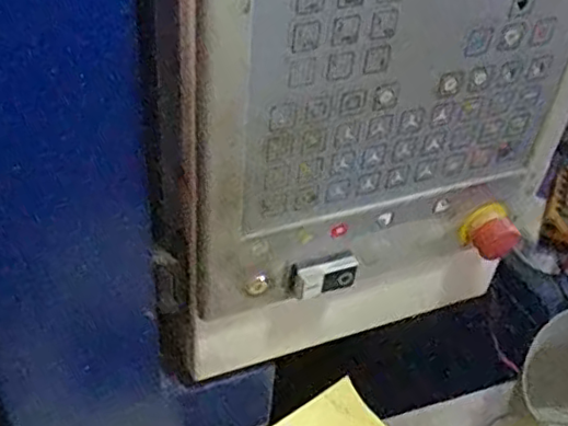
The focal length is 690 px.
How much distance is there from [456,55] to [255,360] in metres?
0.334

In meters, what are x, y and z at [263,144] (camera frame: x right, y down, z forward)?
(-0.015, -0.047, 0.481)

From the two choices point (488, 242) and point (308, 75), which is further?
point (488, 242)

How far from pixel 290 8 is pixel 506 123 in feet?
0.784

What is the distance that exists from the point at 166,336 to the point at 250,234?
142mm

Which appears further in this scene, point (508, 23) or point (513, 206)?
point (513, 206)

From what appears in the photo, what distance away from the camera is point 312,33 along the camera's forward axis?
1.460ft

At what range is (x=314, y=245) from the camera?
0.570 m

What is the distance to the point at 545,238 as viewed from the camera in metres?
0.998

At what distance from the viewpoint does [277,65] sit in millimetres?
447

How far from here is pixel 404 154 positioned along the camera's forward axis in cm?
55.3

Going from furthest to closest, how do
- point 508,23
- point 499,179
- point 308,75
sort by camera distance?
point 499,179 > point 508,23 > point 308,75

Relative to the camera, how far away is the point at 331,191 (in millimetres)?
541

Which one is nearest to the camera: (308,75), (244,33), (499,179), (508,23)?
(244,33)

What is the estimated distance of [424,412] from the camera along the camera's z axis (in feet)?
2.833

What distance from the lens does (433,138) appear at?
555 mm

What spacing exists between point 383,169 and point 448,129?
0.059 m

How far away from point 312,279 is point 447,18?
0.222 meters

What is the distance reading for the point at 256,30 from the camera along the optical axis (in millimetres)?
423

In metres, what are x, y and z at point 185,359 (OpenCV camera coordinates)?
(-0.091, 0.136, 0.625)

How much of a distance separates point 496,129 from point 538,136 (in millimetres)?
55

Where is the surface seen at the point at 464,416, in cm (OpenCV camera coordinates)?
(22.3, 25.2, 84.7)
